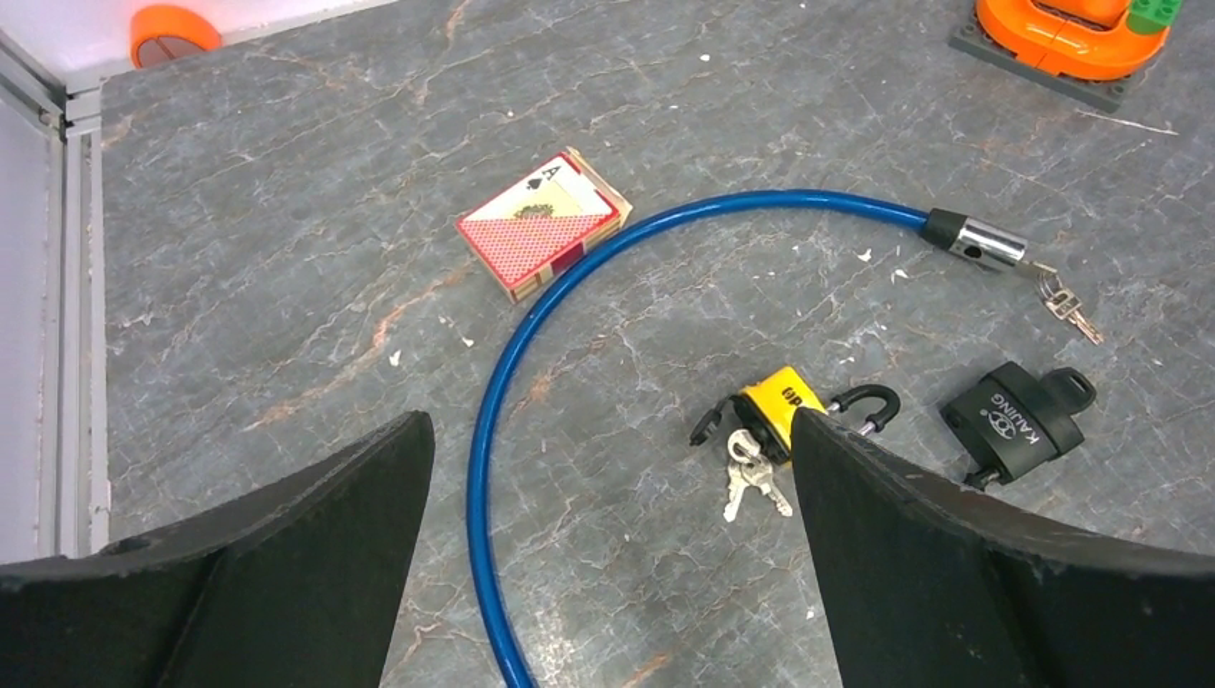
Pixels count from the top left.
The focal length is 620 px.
How much is the distance from the card box at pixel column 542, row 224 to the black padlock at pixel column 1013, row 420?
Answer:
30.2 centimetres
how big is the card box at pixel column 542, row 224 lengthwise
Answer:
9.7 centimetres
How much jaw opening does the card box at pixel column 542, row 224 require?
Answer:
6.8 centimetres
